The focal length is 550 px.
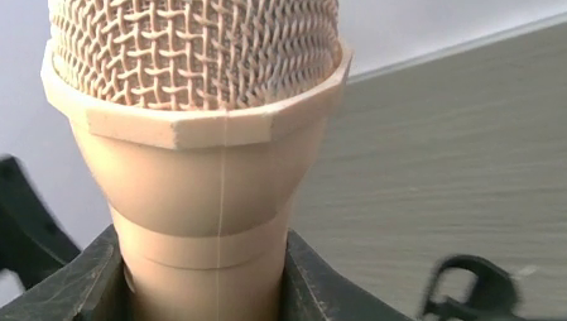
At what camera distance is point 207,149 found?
0.080m

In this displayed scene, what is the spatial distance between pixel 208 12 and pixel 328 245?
0.632 m

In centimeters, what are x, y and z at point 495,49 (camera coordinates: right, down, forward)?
(26.2, -13.8, 72.1)

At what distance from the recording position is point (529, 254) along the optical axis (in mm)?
506

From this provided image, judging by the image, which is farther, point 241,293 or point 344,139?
point 344,139

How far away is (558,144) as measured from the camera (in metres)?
0.565

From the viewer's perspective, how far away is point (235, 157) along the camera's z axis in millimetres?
82

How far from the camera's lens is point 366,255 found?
63.3 centimetres

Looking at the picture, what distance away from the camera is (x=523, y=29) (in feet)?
2.341

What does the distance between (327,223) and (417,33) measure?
1.015 ft

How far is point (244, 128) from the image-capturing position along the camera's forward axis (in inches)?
3.11

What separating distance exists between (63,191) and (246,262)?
70.3 centimetres

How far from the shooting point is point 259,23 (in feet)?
0.252

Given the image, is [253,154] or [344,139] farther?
[344,139]

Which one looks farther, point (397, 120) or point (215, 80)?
point (397, 120)

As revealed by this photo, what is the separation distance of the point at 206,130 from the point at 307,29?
0.071 feet

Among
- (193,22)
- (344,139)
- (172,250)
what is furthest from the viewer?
(344,139)

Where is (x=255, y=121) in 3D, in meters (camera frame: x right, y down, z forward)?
(-0.004, -0.006, 0.079)

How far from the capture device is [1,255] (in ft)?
0.754

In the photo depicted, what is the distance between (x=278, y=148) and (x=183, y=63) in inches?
0.79

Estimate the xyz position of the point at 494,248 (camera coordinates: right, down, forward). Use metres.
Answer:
(0.194, 0.082, 0.533)

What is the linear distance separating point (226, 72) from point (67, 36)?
2.5 centimetres

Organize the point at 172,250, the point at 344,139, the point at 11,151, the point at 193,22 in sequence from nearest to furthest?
1. the point at 193,22
2. the point at 172,250
3. the point at 11,151
4. the point at 344,139
